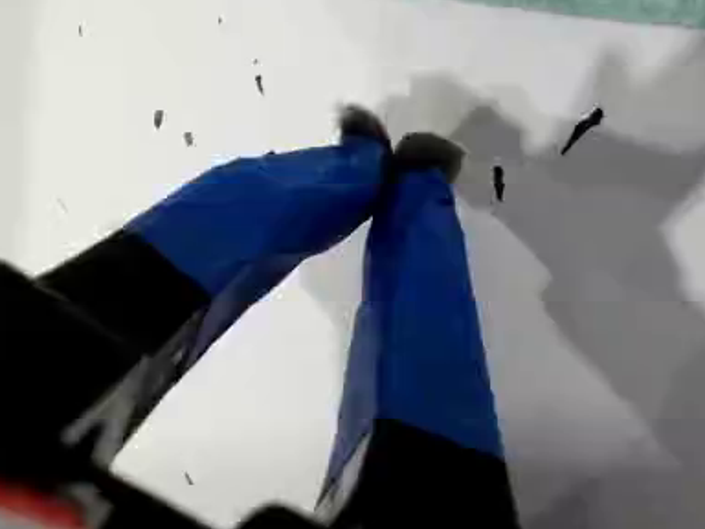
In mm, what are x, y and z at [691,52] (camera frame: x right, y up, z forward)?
(52, 32, 136)

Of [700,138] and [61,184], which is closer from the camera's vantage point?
[700,138]

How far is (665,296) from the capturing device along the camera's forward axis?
14.9cm

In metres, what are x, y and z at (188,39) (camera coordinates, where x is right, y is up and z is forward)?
(-0.034, 0.047, 0.186)

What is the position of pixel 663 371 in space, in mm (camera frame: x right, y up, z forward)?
(53, -18, 153)

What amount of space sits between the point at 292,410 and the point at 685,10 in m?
0.119

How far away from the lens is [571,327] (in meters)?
0.159

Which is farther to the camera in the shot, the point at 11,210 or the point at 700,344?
the point at 11,210

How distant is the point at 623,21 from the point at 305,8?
0.060 m

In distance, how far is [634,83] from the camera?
0.142 meters

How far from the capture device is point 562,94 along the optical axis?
148mm

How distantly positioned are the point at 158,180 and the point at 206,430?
6.2 centimetres

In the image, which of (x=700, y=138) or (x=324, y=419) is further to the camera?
(x=324, y=419)

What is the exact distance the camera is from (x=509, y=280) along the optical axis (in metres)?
0.163

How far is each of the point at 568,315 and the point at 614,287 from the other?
0.033ft

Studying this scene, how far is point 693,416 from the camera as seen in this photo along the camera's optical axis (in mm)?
153

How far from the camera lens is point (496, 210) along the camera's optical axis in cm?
16.1

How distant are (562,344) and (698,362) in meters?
0.023

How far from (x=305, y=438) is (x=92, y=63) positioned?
3.80 inches

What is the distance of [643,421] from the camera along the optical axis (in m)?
0.158

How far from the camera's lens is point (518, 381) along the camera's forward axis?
0.168 m
